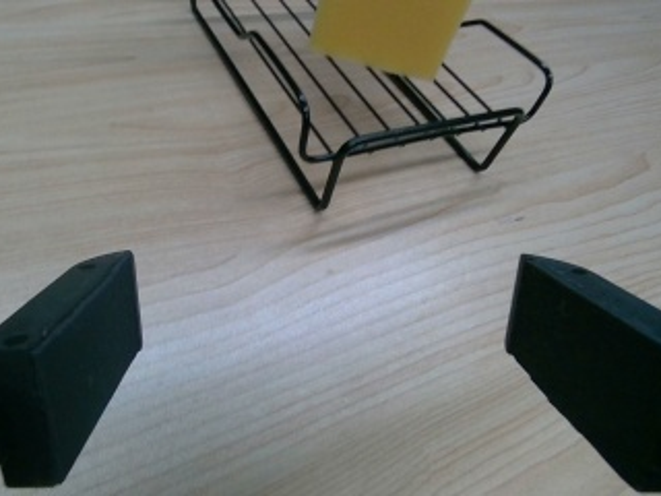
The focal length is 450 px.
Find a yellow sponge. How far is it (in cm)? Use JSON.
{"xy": [391, 36], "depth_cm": 22.2}
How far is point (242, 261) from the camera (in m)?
0.194
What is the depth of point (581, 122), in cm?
31.0
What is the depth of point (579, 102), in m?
0.327
